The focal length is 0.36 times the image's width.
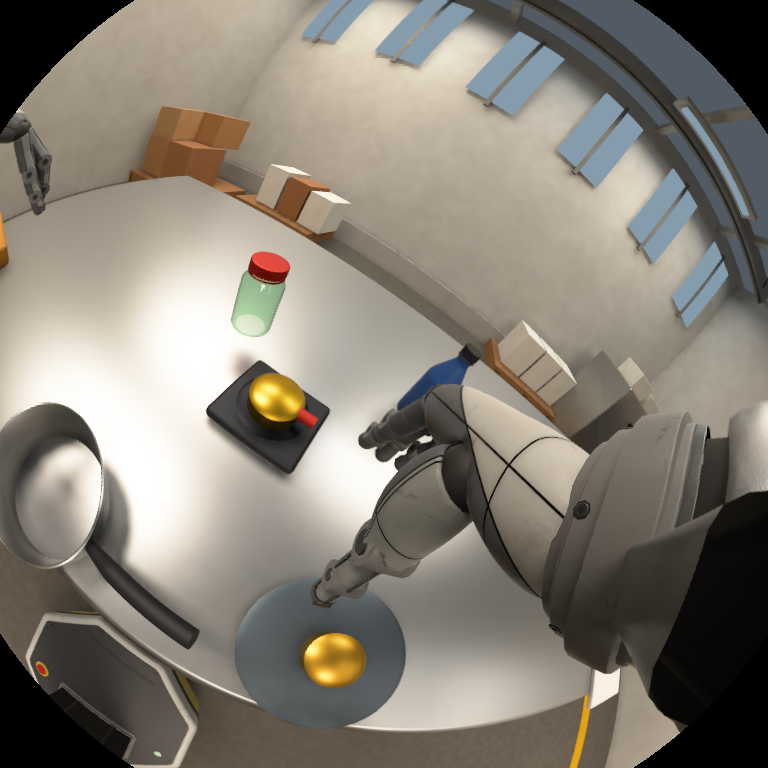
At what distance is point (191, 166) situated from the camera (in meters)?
1.83

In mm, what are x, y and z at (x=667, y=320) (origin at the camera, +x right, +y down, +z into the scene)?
(4421, -990, 2584)

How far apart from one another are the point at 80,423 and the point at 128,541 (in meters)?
0.13

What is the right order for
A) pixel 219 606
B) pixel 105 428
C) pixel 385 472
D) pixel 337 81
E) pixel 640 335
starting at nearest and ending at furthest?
pixel 219 606 → pixel 105 428 → pixel 385 472 → pixel 337 81 → pixel 640 335

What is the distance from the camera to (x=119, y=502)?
0.18m

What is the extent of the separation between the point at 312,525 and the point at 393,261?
3.67m

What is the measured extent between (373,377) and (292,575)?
382 mm

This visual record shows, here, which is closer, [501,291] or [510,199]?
[510,199]

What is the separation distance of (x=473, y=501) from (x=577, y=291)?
4.13 metres

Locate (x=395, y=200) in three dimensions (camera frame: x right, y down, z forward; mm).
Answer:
(149, -2377, 3031)

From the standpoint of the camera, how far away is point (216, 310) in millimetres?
421

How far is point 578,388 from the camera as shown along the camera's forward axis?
119.59 inches

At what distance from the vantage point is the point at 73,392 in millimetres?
191

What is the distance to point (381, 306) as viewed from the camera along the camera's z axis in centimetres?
76.4

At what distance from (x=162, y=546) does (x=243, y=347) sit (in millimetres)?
320

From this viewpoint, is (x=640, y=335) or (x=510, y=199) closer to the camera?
(x=510, y=199)

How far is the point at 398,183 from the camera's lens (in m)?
2.89

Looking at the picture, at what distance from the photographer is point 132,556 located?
15.3cm

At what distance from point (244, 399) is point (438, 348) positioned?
0.58 metres

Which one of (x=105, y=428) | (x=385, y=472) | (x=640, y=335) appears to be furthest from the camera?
(x=640, y=335)

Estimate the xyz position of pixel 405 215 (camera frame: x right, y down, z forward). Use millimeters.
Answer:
(279, -2188, 3120)

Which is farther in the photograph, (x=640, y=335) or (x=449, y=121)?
(x=640, y=335)

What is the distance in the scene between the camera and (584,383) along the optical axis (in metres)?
2.97
